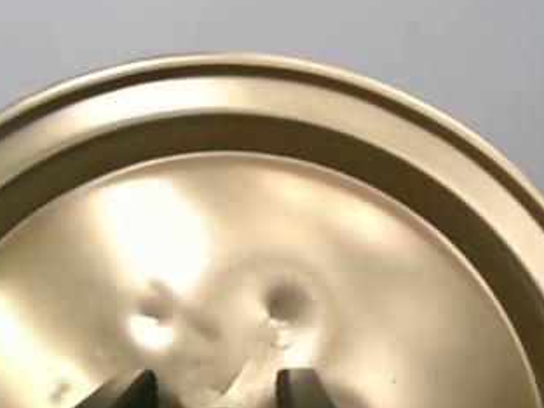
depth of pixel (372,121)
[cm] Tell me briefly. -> Pixel (372,121) lies at roughly 16.6 cm from the camera.
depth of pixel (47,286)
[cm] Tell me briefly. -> Pixel (47,286) lies at roughly 16.3 cm from the camera.
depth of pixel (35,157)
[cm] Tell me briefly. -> Pixel (35,157) lies at roughly 16.4 cm from the camera.
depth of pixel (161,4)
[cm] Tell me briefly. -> Pixel (161,4) lies at roughly 41.3 cm from the camera.
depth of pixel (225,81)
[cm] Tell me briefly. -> Pixel (225,81) lies at roughly 16.8 cm from the camera.
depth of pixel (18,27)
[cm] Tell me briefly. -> Pixel (18,27) lies at roughly 40.4 cm from the camera.
